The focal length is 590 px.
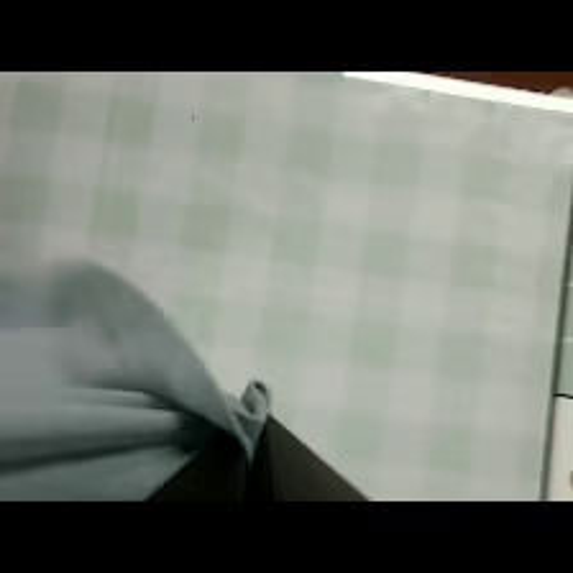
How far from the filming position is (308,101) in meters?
0.51

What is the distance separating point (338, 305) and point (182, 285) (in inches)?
5.33

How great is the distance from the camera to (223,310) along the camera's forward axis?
0.50m

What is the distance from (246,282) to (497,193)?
0.782ft

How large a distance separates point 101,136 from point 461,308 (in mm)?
345

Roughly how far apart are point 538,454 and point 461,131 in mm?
291

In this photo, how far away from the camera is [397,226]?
516 mm

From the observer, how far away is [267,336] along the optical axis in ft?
1.65

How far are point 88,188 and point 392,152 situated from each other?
0.874ft

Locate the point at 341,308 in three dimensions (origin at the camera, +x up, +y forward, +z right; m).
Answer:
(0.009, 0.507, 0.080)

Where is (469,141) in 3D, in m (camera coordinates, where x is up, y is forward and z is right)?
(0.158, 0.525, 0.197)

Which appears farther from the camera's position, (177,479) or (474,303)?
(474,303)

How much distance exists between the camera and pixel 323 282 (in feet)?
1.67

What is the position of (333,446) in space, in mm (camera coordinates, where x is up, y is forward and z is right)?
(-109, 500, 72)

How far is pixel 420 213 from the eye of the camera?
1.697 ft

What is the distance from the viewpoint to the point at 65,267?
19.45 inches

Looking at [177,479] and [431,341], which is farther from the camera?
[431,341]

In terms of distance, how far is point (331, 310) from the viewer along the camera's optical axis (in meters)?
0.51

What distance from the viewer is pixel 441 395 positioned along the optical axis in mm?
507

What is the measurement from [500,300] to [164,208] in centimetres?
30.3
